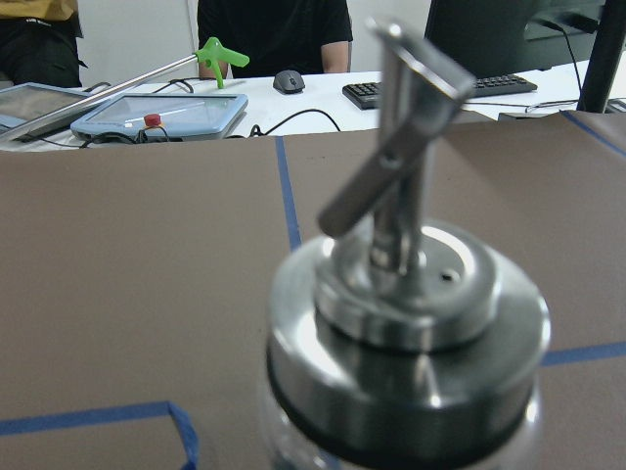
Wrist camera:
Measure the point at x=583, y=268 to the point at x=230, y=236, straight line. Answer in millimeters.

That's roughly 290 mm.

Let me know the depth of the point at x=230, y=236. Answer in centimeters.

The camera is 39.9 cm from the point at x=230, y=236.

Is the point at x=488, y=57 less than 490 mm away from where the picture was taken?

No

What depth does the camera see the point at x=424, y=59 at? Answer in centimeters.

12.1 cm or so.

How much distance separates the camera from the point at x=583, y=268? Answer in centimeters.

The depth is 35.4 cm.

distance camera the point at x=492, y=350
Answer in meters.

0.135 m from the camera.

